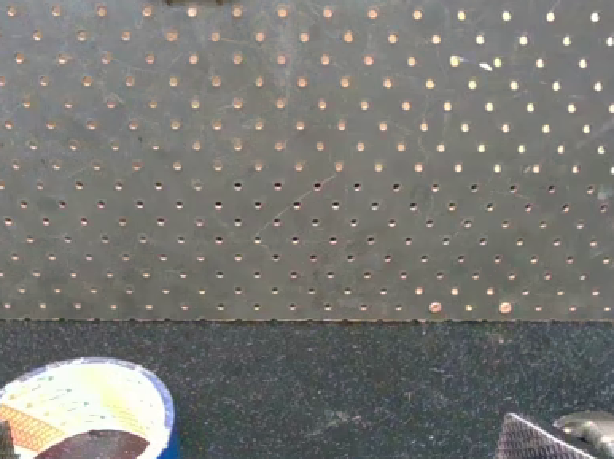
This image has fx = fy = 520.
Mirror the photo across its vertical centre line. From the hammer at (610, 429), which way is the tape at (88, 453) now, right or left?
right
If you trim the photo inward from its right edge, which gets cut off first, the hammer at (610, 429) or the tape at (88, 453)?
the hammer
